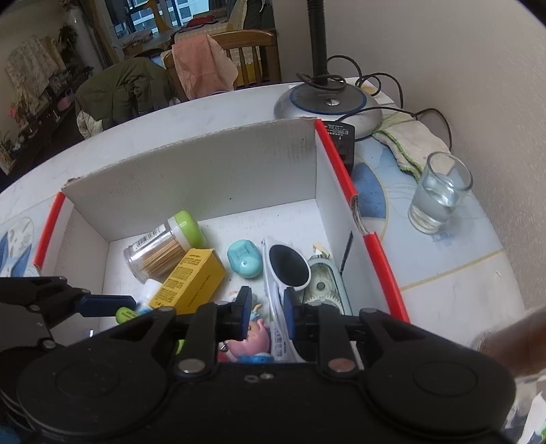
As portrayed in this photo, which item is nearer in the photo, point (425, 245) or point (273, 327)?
point (273, 327)

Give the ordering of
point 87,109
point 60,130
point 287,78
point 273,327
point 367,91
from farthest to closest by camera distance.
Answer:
1. point 60,130
2. point 287,78
3. point 87,109
4. point 367,91
5. point 273,327

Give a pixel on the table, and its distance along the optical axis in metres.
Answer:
(205, 116), 0.430 metres

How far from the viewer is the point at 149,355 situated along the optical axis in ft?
0.184

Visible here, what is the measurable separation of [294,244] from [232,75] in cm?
93.7

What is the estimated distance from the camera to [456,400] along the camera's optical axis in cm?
3.5

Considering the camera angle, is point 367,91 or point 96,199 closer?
point 96,199

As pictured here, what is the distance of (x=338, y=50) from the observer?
0.673 metres

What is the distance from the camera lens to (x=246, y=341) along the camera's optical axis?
0.186 metres

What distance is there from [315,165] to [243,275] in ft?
0.421

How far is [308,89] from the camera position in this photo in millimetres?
378

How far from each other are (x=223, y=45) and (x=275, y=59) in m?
0.219

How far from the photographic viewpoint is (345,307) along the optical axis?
20.4cm

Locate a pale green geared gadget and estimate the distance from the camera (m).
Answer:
(324, 283), 0.217 m

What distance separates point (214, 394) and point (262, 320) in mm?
161

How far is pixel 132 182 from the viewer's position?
0.227 meters

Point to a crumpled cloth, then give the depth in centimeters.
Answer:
(410,137), 31.8 centimeters

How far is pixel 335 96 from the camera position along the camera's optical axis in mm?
361

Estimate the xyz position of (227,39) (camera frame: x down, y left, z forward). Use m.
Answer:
(-0.765, 0.161, 0.784)

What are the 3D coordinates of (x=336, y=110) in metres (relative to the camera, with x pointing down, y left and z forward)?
(-0.183, -0.101, 0.339)
